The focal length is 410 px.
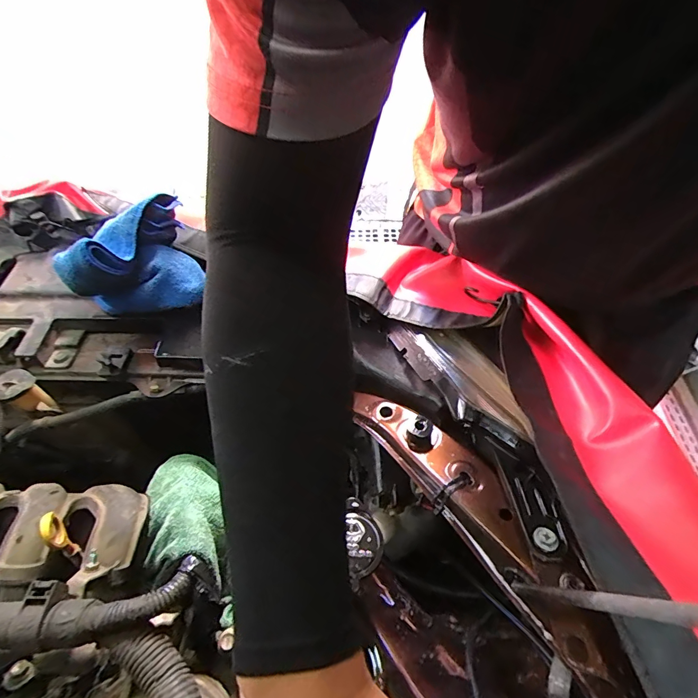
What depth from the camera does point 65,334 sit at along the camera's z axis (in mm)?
532

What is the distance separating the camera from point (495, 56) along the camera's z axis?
0.208 m

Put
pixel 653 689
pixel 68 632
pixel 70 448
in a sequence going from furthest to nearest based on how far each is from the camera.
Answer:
pixel 70 448 → pixel 68 632 → pixel 653 689

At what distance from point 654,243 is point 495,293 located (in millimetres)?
165

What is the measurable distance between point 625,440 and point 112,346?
55.8 centimetres

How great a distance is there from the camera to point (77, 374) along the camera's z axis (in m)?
0.519

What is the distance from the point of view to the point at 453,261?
18.29 inches

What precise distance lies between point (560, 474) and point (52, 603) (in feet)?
1.284

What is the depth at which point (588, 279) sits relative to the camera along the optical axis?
341 mm

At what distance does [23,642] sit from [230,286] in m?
0.310

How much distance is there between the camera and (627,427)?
303 mm

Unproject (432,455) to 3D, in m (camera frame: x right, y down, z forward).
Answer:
(0.071, 0.090, 0.346)

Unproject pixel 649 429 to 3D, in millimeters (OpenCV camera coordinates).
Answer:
(216, 58, 294)

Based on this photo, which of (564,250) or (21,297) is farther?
(21,297)

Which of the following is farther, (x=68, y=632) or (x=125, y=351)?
(x=125, y=351)

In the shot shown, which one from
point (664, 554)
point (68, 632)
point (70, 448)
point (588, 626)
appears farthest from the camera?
point (70, 448)

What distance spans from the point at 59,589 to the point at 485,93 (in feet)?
1.491

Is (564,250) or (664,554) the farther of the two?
(564,250)

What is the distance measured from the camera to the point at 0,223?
60.5 cm

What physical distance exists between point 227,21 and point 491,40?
4.90 inches

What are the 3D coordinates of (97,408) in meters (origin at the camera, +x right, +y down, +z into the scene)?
(-0.305, 0.072, 0.495)

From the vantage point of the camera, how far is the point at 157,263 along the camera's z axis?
1.628ft

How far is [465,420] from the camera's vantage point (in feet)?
1.150
